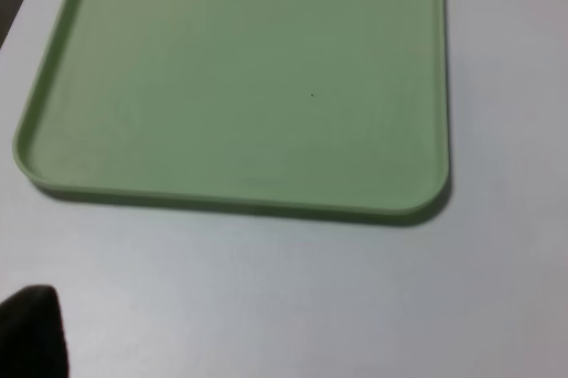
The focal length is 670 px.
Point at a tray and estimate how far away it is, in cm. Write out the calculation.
Location: (246, 38)
Edge pixels: (44, 57), (446, 57)
Apparent span = 446 - 44 = 402 px
True span ≈ 26.8 cm
Depth = focal length × true span / apparent span = 670 × 26.8 / 402 = 44.7 cm
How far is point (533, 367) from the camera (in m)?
0.35
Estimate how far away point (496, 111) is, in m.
0.43
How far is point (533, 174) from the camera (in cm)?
40.8
